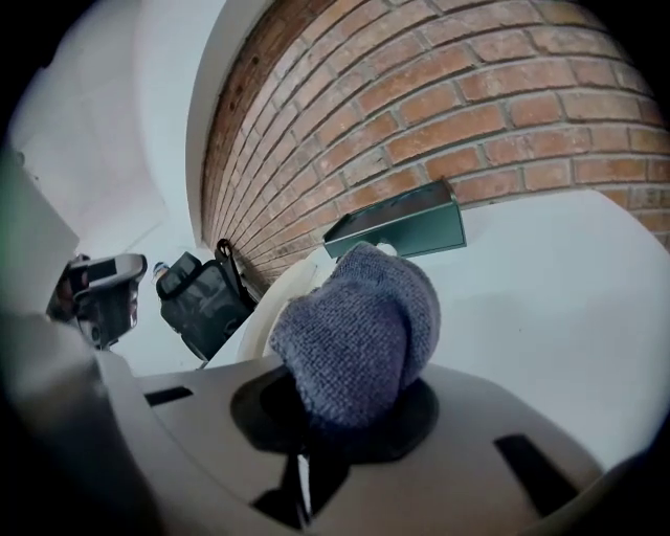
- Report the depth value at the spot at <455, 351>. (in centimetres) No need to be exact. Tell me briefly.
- Estimated at 11 centimetres.
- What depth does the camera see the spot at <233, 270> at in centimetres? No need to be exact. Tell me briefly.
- 108 centimetres from the camera.
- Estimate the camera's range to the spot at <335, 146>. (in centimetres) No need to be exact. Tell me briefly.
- The spot at <335, 146> sits about 32 centimetres away.
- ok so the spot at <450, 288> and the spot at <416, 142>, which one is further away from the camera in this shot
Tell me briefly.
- The spot at <416, 142>, I'd say.
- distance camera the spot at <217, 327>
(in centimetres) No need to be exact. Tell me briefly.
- Depth: 81 centimetres.
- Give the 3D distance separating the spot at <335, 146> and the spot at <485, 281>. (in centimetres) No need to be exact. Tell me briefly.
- I'd say 39 centimetres.
